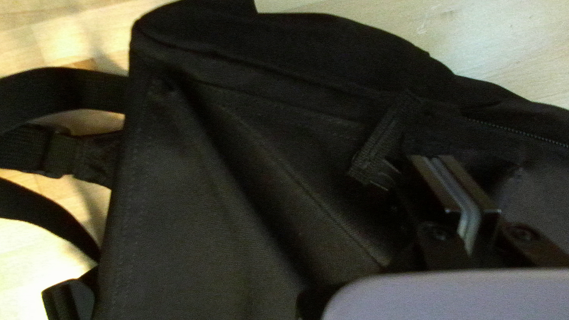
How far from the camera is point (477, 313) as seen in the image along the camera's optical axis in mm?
74

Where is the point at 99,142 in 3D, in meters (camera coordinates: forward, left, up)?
(0.265, 0.122, 0.012)

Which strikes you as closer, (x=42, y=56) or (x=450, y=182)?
(x=450, y=182)

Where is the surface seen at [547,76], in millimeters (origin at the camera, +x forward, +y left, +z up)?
(341, -214, 68)

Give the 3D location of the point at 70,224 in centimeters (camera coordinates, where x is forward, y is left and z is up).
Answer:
(27.7, 14.9, -4.5)

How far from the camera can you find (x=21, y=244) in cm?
28.4

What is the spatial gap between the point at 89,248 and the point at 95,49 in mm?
140

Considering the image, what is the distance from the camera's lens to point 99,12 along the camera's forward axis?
0.258 meters

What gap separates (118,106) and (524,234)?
22.9 cm

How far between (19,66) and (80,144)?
63 millimetres

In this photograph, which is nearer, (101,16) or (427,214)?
(427,214)

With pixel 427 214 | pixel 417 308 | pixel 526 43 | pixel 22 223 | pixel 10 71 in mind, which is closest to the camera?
pixel 417 308

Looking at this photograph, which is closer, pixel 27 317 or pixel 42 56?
pixel 42 56

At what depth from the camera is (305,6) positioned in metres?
0.286

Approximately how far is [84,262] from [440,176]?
26.5 centimetres

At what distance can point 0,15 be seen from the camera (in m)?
0.247

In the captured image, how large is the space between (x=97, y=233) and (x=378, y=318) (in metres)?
0.270

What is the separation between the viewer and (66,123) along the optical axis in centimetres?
26.9

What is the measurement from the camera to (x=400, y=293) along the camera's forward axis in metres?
0.078

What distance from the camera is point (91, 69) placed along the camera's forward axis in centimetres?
26.6

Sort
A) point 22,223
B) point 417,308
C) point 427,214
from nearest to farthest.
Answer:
point 417,308
point 427,214
point 22,223

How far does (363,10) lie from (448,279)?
252 millimetres

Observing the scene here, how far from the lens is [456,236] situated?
0.116 metres
